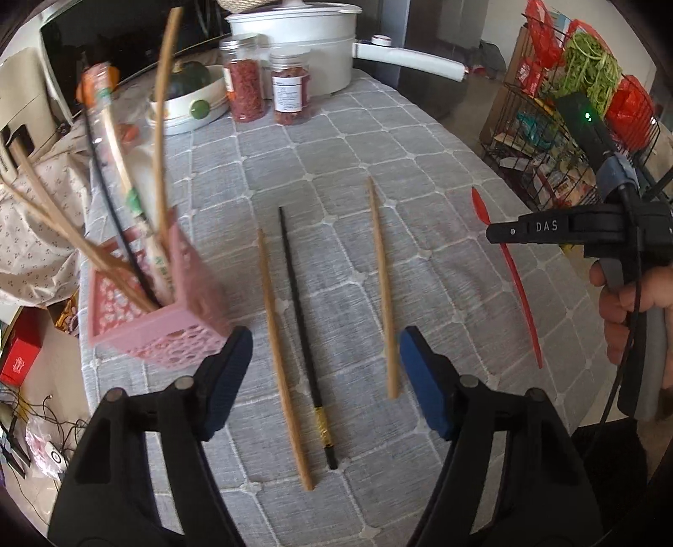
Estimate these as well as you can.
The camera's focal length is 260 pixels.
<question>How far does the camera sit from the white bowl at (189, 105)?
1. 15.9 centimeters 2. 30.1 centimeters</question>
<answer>2</answer>
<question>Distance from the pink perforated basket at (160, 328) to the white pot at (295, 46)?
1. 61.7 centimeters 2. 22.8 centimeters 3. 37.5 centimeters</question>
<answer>3</answer>
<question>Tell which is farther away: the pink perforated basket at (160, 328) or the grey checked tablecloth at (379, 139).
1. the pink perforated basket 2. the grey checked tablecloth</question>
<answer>2</answer>
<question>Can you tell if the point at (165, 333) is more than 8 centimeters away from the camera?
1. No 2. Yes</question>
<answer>2</answer>
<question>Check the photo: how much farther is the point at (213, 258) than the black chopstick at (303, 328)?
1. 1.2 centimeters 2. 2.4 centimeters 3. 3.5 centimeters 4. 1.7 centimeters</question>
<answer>3</answer>
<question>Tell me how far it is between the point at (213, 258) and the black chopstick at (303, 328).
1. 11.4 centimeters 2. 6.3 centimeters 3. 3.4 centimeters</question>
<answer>1</answer>
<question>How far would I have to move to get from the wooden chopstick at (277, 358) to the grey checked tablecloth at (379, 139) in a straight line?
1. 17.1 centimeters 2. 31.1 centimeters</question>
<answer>2</answer>
